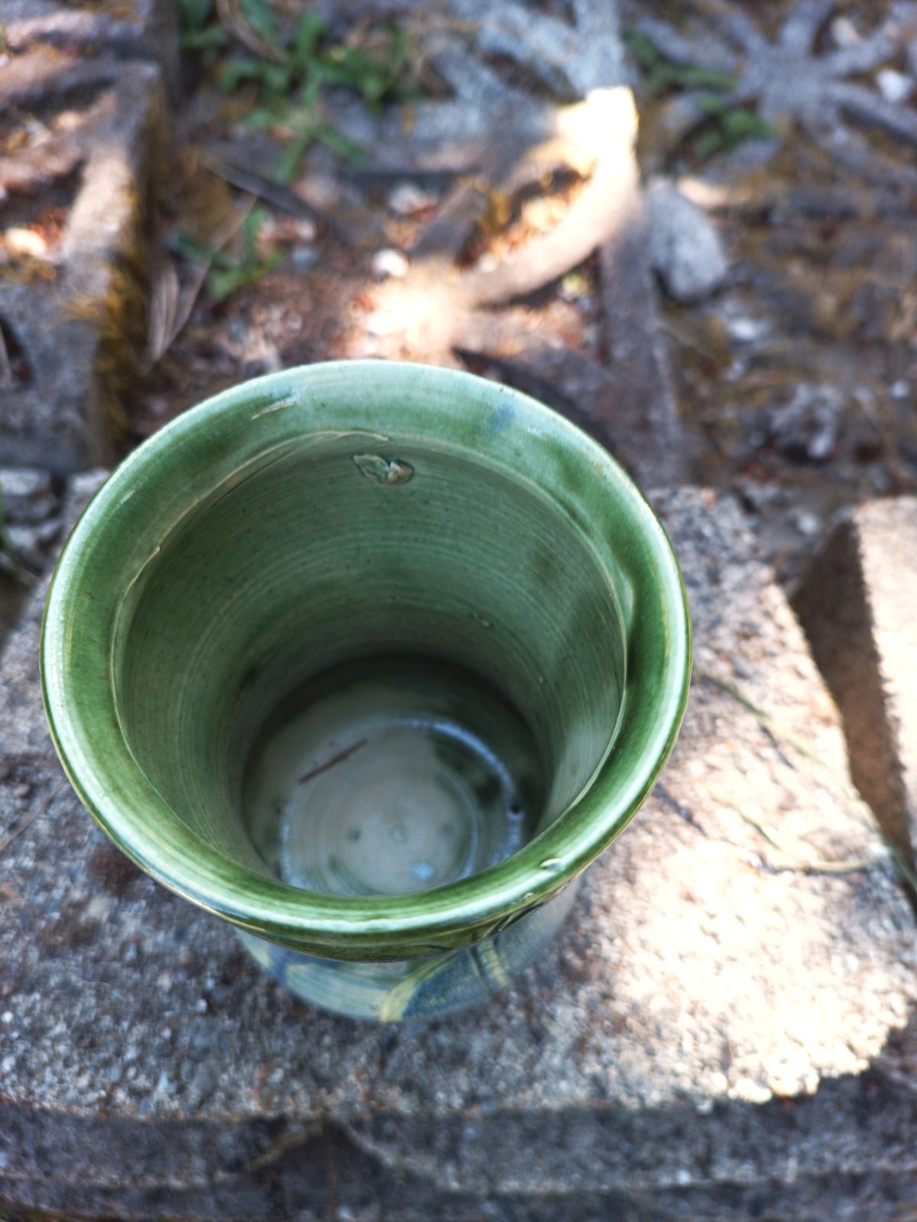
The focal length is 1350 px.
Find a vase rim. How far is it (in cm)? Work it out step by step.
Location: (275, 898)
Endpoints: (50, 727), (686, 605)
Size in the image = √((686 - 50)² + (727 - 605)²) = 648 px
Actual size ≈ 9.3 cm
Depth = focal length · actual size / size in the image = 1350 · 9.3 / 648 = 19.4 cm
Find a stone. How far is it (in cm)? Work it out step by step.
Location: (684, 244)
Endpoints: (657, 179), (704, 297)
Size in the image = √((704 - 657)² + (297 - 179)²) = 127 px
Actual size ≈ 4.0 cm
Depth = focal length · actual size / size in the image = 1350 · 4.0 / 127 = 42.5 cm
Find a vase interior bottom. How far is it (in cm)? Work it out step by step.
Location: (391, 779)
Endpoints: (242, 800), (541, 757)
Size in the image = √((541 - 242)² + (800 - 757)²) = 302 px
Actual size ≈ 6.2 cm
Depth = focal length · actual size / size in the image = 1350 · 6.2 / 302 = 27.7 cm
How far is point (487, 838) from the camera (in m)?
0.271
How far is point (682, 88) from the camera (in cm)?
45.3
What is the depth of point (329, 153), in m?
0.420
